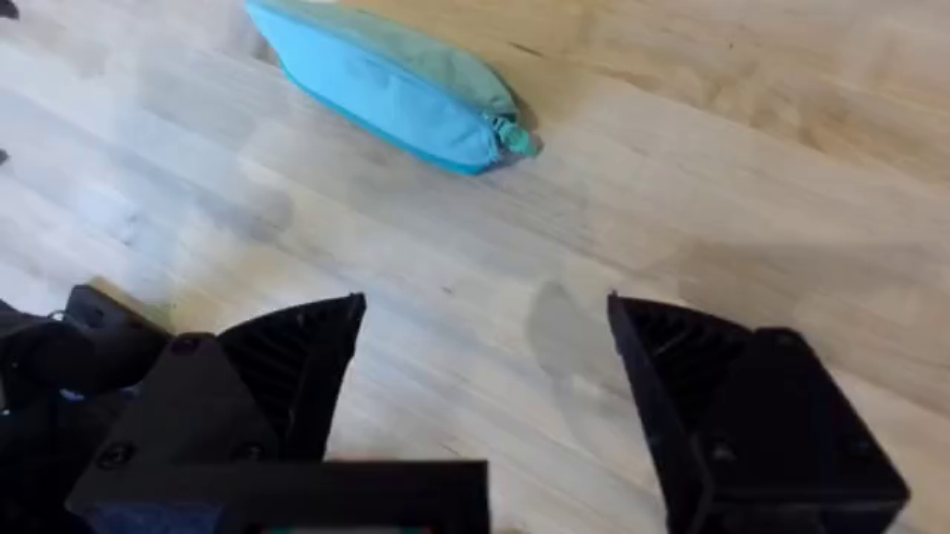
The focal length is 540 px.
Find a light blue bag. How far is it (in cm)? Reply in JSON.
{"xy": [410, 86], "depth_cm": 38.6}
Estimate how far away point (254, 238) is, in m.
0.520
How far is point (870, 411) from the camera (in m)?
0.378
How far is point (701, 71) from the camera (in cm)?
40.9
